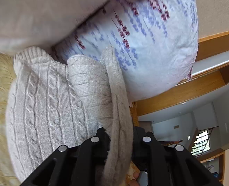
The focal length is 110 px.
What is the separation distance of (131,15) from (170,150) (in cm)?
20.0

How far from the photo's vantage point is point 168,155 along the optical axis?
6.0cm

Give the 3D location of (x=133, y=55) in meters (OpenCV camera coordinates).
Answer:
(0.038, -0.077, 0.206)

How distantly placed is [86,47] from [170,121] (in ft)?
12.351

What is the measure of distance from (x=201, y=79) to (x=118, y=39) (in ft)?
5.424

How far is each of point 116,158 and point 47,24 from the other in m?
0.175

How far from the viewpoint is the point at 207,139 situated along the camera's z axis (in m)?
2.451

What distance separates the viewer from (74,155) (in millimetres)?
65

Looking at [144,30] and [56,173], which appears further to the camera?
[144,30]

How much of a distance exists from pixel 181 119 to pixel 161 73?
11.949 ft

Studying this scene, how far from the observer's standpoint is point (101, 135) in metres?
0.086

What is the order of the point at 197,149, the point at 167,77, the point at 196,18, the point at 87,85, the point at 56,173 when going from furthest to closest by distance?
the point at 197,149 > the point at 167,77 > the point at 196,18 > the point at 87,85 > the point at 56,173

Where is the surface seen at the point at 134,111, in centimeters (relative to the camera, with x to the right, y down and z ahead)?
(12.1, 11.4, 63.1)

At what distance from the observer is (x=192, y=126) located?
2.835m

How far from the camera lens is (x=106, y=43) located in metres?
0.182

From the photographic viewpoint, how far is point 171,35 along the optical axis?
17.9 cm

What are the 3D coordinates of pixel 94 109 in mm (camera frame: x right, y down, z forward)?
(-20, 17, 108)

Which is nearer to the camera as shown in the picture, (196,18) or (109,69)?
(109,69)

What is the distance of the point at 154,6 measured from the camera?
0.444 ft

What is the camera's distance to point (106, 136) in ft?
0.277

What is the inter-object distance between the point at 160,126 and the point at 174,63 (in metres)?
3.624

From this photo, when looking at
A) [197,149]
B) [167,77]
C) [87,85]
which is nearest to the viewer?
[87,85]
